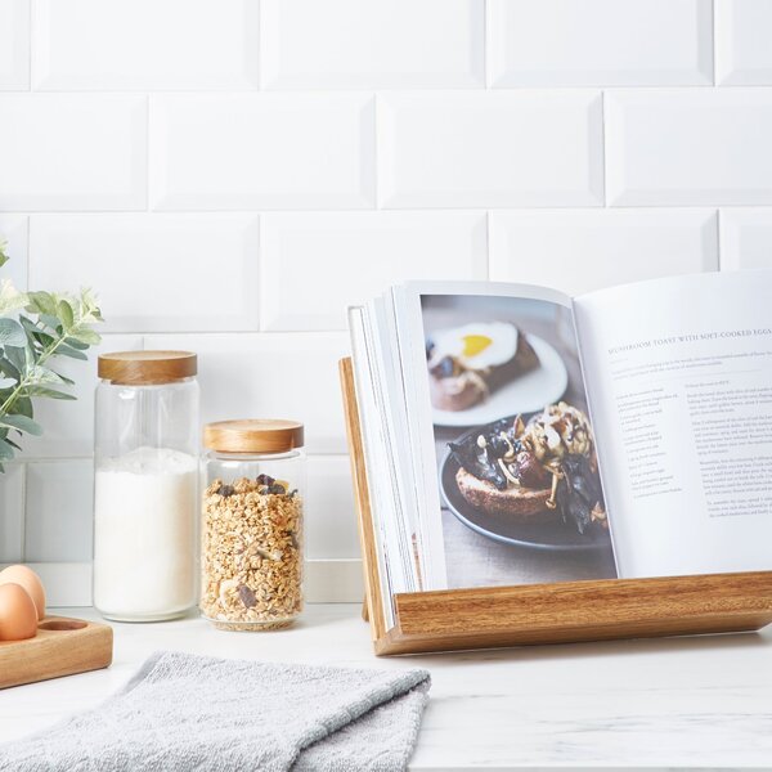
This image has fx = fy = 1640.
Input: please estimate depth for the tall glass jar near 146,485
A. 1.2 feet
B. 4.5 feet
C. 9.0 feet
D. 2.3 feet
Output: B
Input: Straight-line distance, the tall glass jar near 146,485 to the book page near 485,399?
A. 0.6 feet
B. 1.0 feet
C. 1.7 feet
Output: B
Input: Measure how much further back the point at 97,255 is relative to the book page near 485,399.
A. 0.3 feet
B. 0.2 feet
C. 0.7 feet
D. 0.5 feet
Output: C
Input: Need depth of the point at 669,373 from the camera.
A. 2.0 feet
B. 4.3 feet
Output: B
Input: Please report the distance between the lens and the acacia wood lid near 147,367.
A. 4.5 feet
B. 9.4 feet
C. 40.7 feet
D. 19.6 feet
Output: A
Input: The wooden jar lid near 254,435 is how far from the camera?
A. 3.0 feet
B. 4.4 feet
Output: B
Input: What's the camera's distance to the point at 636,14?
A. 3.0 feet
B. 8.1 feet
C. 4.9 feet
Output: C
